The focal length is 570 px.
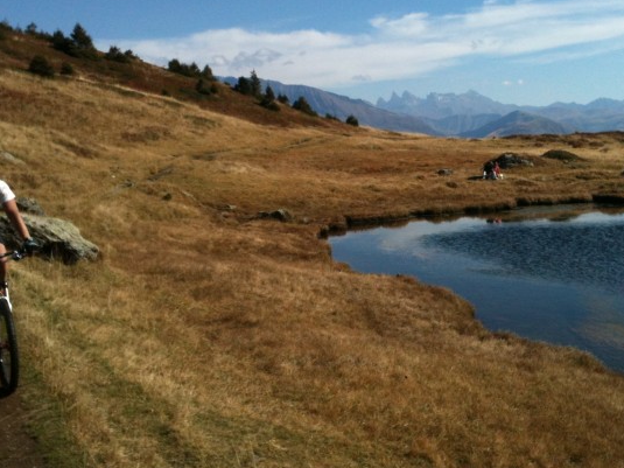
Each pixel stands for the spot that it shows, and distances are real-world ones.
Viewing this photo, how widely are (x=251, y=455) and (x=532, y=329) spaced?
66.3ft

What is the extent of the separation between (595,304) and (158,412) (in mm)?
27182

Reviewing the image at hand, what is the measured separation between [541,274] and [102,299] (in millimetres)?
28826

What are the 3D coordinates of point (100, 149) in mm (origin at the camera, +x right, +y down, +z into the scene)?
(-23996, -9597, 65457)

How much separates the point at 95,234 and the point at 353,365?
19.1 m

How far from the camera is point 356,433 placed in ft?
45.5

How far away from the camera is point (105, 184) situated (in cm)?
4801

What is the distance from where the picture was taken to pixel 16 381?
36.2 feet

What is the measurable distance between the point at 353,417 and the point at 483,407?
420cm

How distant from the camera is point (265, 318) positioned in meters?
22.1

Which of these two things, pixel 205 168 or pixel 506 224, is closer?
pixel 506 224

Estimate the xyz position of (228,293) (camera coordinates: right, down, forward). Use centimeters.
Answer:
(-357, 254, 2462)

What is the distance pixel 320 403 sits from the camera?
15.1 metres

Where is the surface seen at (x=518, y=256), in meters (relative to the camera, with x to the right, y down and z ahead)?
(15.85, 1.70, 43.12)

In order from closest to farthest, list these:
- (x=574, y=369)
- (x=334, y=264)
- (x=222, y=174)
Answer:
(x=574, y=369) → (x=334, y=264) → (x=222, y=174)

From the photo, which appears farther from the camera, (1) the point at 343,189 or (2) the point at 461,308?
(1) the point at 343,189

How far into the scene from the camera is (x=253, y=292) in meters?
25.4

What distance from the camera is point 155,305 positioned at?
71.2 feet

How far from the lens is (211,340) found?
63.1 ft

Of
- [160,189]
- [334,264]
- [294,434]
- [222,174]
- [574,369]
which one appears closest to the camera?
[294,434]

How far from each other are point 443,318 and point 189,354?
45.4 ft

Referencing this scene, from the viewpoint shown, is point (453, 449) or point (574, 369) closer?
point (453, 449)

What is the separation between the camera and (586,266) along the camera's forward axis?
39.0m
